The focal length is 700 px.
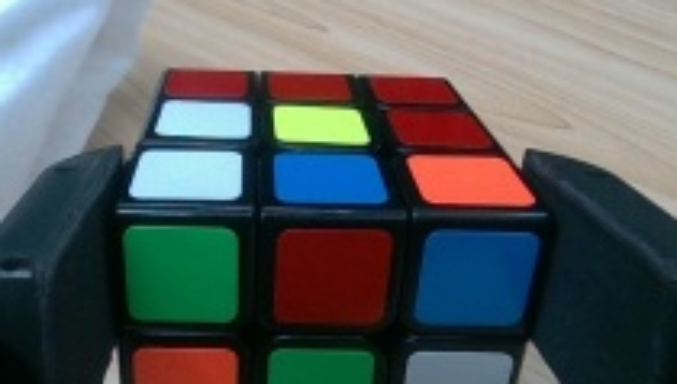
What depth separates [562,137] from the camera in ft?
0.765

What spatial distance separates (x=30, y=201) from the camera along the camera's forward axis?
7.2cm

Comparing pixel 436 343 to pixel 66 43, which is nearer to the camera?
pixel 436 343

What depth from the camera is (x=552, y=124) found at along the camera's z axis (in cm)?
23.8

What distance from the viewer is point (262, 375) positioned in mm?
87

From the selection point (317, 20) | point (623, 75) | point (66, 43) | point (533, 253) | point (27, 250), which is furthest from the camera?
point (317, 20)

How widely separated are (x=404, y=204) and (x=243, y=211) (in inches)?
0.70

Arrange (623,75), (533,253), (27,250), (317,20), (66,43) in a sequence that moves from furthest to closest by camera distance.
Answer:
1. (317,20)
2. (623,75)
3. (66,43)
4. (533,253)
5. (27,250)

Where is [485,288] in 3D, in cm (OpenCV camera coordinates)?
(1.7, 1.1, 8.4)

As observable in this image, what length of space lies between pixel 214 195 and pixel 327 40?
0.665 ft

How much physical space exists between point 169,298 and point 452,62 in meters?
0.201

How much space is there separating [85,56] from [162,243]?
112 mm

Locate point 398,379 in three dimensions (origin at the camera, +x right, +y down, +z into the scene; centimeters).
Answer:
(0.7, 2.3, 8.9)

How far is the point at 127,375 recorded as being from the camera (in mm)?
86

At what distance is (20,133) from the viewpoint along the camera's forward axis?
160 mm

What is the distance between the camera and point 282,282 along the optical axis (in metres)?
0.081

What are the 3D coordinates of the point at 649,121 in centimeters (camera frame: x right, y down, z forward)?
(10.0, -2.3, 24.1)

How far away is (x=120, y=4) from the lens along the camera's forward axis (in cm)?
17.8

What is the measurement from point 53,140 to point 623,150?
171 millimetres

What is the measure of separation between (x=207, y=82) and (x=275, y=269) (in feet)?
0.136

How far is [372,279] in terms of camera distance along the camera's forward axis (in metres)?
0.082

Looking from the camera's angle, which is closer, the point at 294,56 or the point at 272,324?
the point at 272,324

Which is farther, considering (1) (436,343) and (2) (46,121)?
(2) (46,121)
